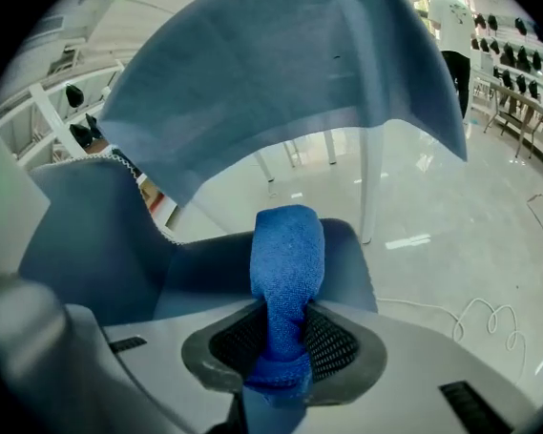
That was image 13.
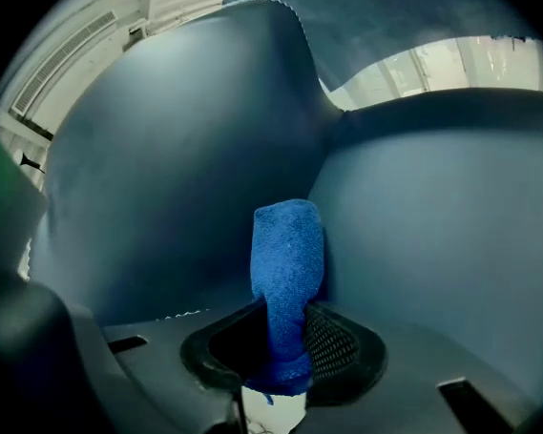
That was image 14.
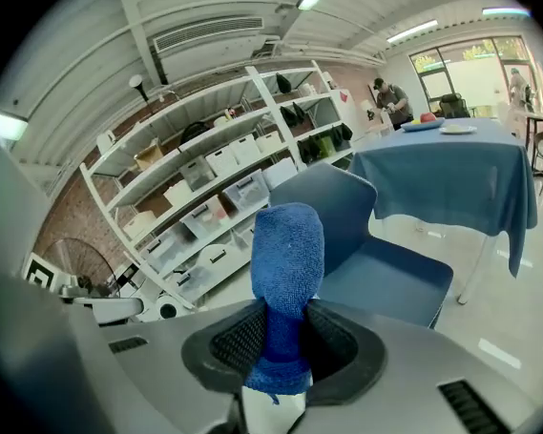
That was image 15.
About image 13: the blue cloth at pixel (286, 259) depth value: 10 centimetres
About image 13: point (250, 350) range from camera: 7 centimetres
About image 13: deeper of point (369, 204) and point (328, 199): point (328, 199)
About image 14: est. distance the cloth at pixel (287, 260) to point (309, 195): 11 centimetres
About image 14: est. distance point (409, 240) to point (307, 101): 22 centimetres
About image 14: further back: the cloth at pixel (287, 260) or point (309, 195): point (309, 195)
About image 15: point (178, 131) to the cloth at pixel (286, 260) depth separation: 140 centimetres
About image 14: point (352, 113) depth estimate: 19 centimetres
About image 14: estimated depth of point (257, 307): 8 centimetres
